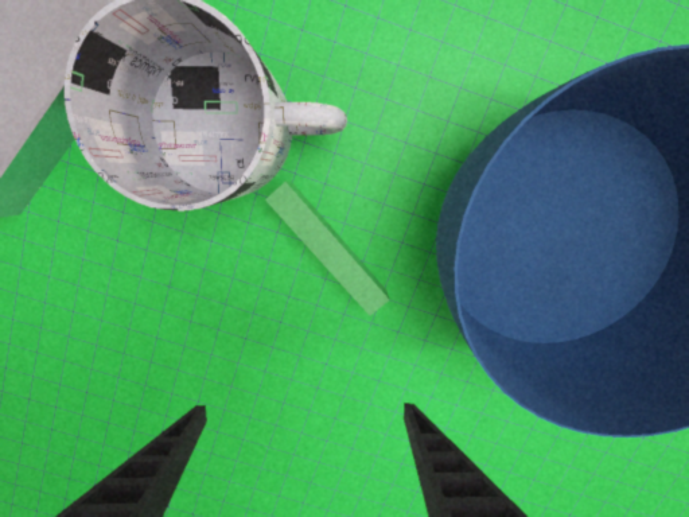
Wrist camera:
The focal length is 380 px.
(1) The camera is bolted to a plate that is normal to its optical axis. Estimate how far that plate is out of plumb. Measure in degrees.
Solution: 77
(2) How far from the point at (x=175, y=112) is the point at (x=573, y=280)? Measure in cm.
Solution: 25.3
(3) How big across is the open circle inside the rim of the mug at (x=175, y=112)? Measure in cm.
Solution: 7.9
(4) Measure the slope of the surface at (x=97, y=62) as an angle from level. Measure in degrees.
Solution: 89
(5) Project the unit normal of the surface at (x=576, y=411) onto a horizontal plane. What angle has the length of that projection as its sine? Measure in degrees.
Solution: 88
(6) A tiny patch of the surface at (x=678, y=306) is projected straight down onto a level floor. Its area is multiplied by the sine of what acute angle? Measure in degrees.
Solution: 12
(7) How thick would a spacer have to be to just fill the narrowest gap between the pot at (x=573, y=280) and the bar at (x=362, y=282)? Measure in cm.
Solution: 3.1
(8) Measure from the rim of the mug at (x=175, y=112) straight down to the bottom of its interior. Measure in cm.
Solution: 6.2
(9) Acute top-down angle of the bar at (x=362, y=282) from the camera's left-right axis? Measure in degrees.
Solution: 49
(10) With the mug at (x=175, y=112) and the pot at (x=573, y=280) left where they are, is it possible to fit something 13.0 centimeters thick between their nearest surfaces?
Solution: No.
